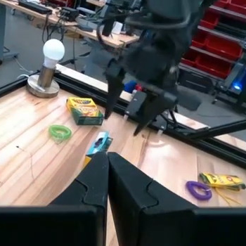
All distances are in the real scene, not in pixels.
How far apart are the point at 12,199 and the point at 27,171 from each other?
66mm

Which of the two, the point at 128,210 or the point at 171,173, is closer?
the point at 128,210

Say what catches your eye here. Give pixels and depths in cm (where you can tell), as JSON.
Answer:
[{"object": "green band", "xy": [60, 133]}, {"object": "standing box", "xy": [83, 110], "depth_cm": 58.6}]

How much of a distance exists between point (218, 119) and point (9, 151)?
3171mm

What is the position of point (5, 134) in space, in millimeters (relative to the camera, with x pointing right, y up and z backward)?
(-248, -25, -448)

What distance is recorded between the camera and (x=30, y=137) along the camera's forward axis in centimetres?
46.9

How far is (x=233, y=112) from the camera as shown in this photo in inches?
143.34

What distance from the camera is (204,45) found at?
3.915 m

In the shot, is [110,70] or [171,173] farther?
[171,173]

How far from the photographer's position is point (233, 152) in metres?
0.699

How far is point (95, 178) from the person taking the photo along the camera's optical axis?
76 millimetres

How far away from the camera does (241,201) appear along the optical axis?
544 mm

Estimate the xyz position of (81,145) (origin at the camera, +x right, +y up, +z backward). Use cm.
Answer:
(-9.6, -5.0, -50.9)

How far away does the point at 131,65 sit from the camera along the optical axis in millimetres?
315

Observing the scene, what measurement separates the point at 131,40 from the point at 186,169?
1.680m

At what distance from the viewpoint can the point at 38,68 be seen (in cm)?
276.3

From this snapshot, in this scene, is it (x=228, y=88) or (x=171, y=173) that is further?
(x=228, y=88)

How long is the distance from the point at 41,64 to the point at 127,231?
3.098 metres
